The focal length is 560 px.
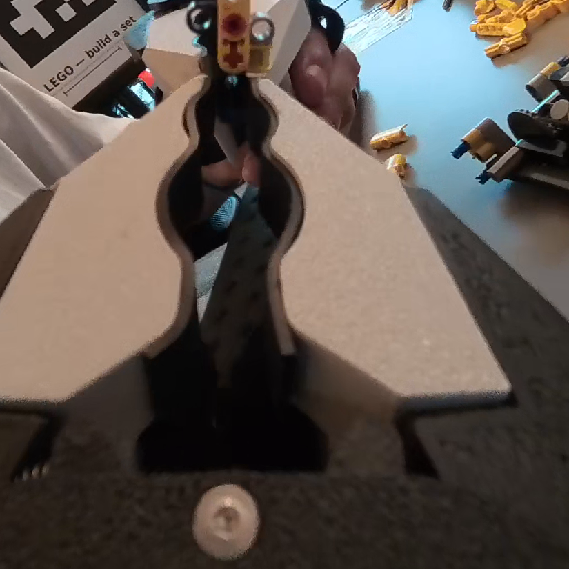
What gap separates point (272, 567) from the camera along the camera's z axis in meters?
0.055

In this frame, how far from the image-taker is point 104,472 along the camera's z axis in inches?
2.44

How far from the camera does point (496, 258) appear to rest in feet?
0.284

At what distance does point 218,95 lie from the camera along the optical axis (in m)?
0.135

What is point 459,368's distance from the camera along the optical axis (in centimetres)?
7.4

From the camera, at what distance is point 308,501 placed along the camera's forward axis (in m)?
0.058

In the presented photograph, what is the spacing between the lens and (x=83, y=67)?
0.637 metres
